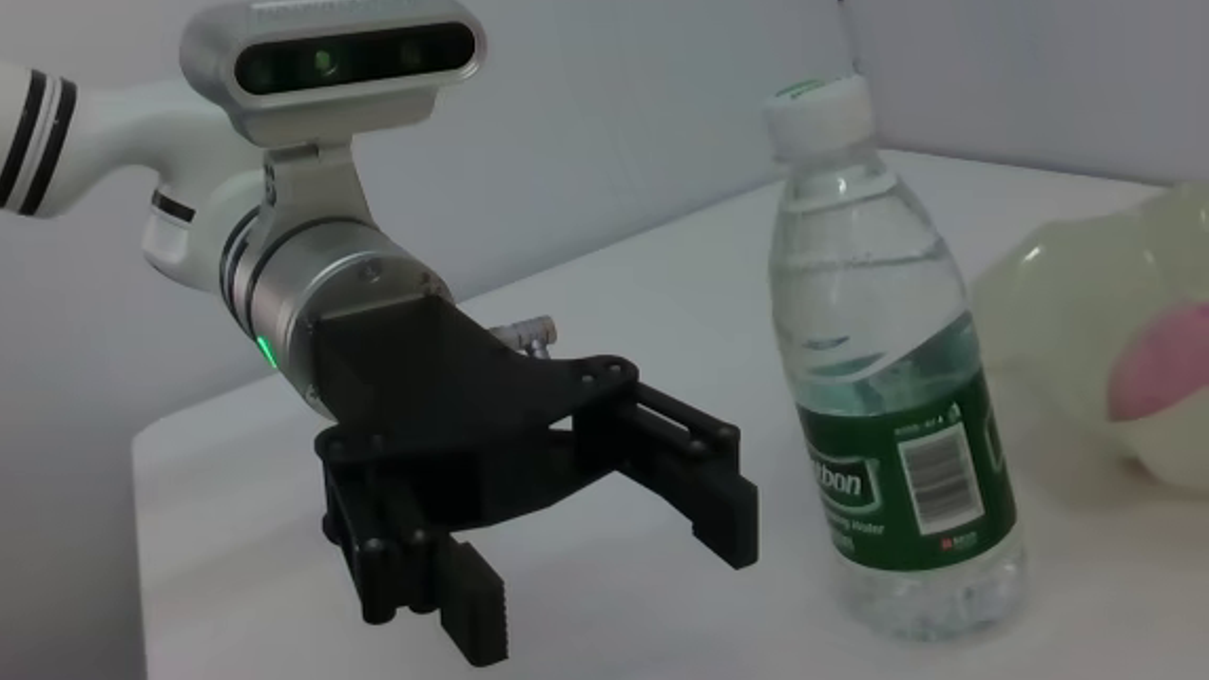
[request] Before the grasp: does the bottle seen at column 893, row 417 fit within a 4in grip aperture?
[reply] yes
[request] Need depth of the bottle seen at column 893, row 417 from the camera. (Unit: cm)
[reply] about 38.3cm
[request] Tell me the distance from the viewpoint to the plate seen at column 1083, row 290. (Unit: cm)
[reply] about 53.8cm
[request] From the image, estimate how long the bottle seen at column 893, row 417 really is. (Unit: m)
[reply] about 0.177m
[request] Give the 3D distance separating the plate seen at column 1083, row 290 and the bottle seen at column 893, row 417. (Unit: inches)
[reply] about 7.8in
